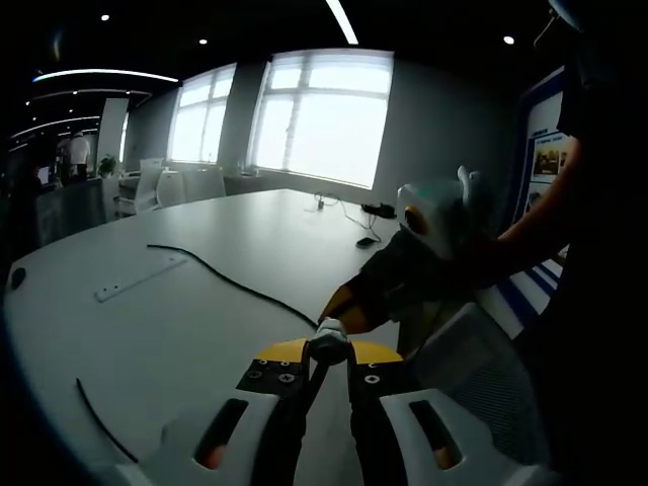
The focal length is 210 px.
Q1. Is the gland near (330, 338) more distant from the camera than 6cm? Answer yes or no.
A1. yes

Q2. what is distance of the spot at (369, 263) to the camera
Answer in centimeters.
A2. 22.6cm

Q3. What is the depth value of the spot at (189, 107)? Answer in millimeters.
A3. 3257mm

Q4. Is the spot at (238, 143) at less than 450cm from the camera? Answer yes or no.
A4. yes

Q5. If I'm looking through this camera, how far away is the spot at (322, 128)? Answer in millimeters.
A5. 2372mm

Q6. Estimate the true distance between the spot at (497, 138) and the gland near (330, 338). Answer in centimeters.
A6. 253.9cm

